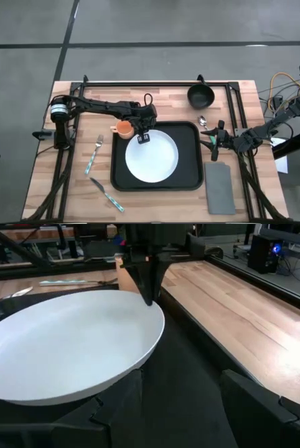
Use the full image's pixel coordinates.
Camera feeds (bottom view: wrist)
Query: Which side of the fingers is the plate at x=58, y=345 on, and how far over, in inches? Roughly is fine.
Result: Left: 7 inches.
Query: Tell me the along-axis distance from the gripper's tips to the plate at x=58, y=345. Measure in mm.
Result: 208 millimeters.
